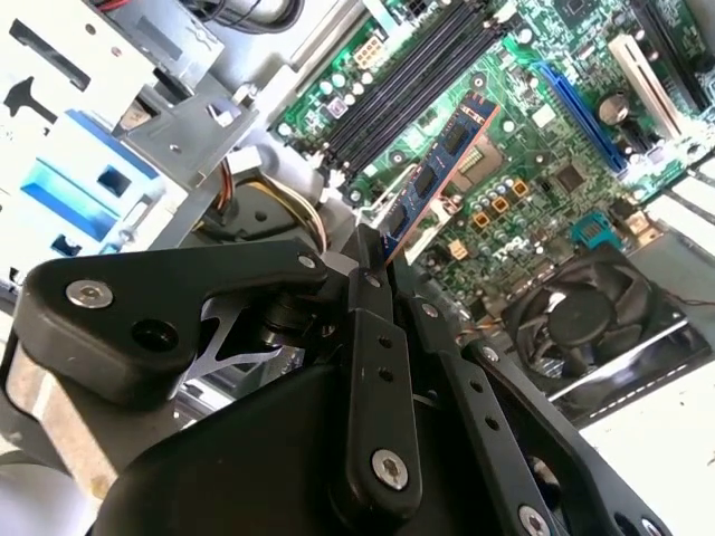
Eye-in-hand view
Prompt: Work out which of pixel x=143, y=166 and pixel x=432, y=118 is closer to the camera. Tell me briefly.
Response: Going with pixel x=143, y=166.

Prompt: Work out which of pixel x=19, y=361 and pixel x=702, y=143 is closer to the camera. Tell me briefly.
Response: Going with pixel x=19, y=361.

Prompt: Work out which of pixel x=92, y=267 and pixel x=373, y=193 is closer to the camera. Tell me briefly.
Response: Going with pixel x=92, y=267.

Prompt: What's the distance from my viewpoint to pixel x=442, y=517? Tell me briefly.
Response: The depth is 6.6 cm.

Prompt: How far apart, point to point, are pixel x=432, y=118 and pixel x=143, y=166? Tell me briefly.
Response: 20.6 cm or so.

